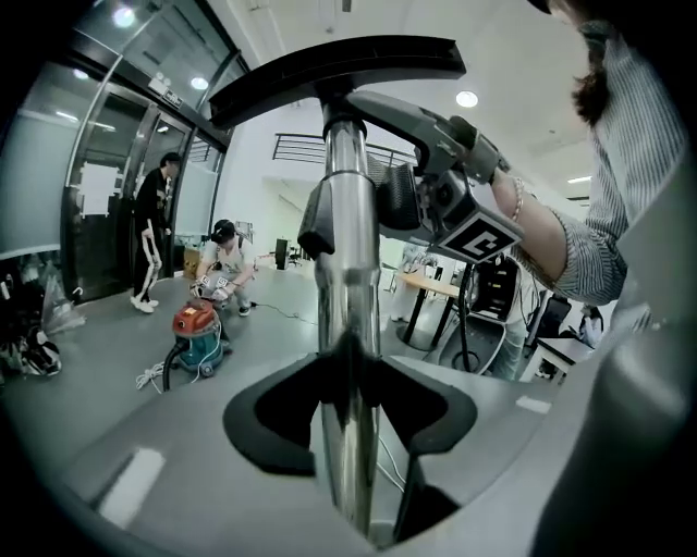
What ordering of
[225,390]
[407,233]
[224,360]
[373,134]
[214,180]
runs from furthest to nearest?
1. [373,134]
2. [214,180]
3. [224,360]
4. [225,390]
5. [407,233]

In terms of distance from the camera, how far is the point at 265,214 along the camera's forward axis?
170.63 inches

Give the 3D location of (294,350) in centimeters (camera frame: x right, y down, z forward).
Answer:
(-47.1, 63.6, 135.8)

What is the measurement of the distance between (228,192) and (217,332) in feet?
10.386

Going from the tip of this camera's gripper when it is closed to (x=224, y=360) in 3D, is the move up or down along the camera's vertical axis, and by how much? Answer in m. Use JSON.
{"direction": "down", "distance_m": 0.559}

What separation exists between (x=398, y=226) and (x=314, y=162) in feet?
15.393

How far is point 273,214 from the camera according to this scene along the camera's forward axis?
486.3 centimetres

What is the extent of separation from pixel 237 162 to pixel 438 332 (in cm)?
473.1

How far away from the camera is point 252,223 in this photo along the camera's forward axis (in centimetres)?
380.0

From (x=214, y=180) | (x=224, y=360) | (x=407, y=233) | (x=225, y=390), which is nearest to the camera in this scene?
(x=407, y=233)

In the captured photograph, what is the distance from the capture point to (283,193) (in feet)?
17.051

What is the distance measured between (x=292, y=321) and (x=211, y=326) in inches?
41.48

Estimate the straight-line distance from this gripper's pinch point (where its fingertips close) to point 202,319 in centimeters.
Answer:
115.1

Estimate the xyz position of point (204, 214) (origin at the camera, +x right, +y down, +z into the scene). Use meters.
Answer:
(-2.812, -1.271, 2.502)

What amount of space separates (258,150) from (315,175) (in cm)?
156.0

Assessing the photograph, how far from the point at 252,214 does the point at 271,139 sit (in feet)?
7.155

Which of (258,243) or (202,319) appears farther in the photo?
(258,243)

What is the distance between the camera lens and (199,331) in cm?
76.5

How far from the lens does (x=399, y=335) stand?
81.01 inches

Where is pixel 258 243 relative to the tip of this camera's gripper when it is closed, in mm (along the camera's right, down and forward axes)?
(-2553, -1095, 4211)

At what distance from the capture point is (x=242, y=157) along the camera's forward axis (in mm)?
2685

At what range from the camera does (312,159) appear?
12.091 feet

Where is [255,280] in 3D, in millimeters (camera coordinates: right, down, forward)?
(-1809, 14, 2984)

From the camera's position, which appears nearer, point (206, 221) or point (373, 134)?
point (206, 221)

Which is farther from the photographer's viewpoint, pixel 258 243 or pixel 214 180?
pixel 258 243

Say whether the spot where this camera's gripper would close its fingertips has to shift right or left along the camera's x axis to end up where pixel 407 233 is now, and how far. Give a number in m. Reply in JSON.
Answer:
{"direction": "right", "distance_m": 0.051}

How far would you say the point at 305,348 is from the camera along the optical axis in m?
1.427
